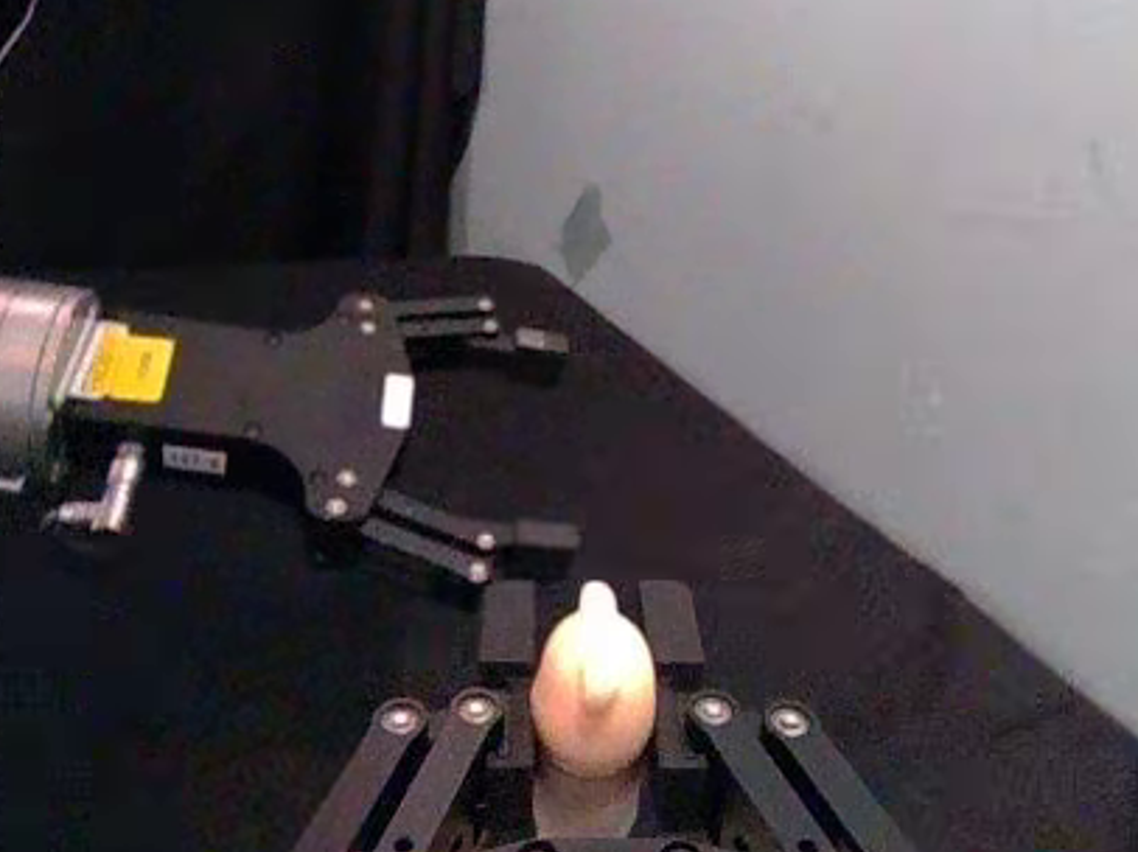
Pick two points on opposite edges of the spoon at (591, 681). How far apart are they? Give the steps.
True size ≈ 1.5 cm
Edge pixels: (533, 681), (657, 681)
Apparent size = 657 − 533 = 124 px
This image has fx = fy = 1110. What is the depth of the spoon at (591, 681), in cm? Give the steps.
Depth = focal length × true size ÷ apparent size = 1110 × 1.5 ÷ 124 = 13.4 cm
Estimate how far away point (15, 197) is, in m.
0.894
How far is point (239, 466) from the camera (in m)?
0.313
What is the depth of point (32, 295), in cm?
31.4
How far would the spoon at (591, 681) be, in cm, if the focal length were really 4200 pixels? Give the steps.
Depth = focal length × true size ÷ apparent size = 4200 × 1.5 ÷ 124 = 50.8 cm
